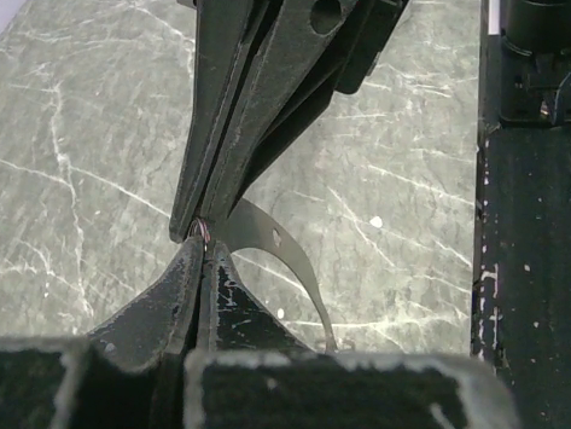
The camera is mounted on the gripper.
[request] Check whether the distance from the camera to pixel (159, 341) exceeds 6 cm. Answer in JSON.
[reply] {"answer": true}
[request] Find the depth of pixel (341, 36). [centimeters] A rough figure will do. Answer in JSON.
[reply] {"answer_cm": 16}
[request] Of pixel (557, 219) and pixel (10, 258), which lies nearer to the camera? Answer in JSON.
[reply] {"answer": "pixel (557, 219)"}
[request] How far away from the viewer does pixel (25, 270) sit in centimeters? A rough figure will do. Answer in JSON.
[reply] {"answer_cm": 49}
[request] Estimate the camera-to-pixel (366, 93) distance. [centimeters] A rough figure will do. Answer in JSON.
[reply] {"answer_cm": 51}
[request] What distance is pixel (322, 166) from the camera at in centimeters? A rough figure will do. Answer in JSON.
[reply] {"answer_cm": 47}
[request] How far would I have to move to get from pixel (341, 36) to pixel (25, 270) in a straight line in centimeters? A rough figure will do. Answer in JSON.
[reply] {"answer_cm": 44}
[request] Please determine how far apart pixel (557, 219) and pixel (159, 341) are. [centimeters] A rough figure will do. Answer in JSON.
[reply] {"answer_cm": 38}
